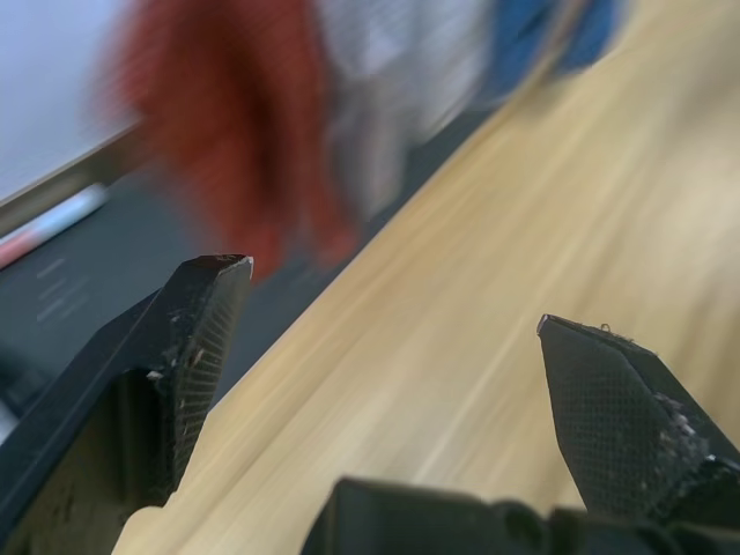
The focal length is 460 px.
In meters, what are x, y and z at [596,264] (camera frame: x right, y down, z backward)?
(0.149, -0.009, -0.296)

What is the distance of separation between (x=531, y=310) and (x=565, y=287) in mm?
30

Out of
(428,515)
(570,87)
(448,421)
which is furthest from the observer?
(570,87)

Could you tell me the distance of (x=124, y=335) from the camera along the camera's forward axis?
0.209 feet

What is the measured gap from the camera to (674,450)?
6.3cm

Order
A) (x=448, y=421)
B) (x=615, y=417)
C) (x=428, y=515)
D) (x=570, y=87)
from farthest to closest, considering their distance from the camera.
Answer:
(x=570, y=87), (x=448, y=421), (x=615, y=417), (x=428, y=515)

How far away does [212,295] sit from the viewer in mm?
73

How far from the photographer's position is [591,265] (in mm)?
296

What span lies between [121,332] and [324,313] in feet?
0.734

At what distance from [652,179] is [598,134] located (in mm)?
54

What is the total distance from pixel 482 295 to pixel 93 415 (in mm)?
256

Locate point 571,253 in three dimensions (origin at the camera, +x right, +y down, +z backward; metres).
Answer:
(0.135, -0.016, -0.301)

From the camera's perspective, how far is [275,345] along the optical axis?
279 millimetres

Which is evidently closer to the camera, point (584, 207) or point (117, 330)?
point (117, 330)

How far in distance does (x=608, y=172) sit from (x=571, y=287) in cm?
10.5

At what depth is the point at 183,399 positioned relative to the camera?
6.4 cm

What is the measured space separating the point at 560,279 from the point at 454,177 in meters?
0.105

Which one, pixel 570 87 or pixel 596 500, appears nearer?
pixel 596 500

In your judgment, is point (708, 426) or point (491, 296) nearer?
point (708, 426)

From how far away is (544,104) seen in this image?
365 mm

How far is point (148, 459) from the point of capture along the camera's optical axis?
65 millimetres

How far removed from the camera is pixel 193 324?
2.61 inches

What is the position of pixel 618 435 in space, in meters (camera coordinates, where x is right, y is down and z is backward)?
(0.041, 0.026, -0.074)
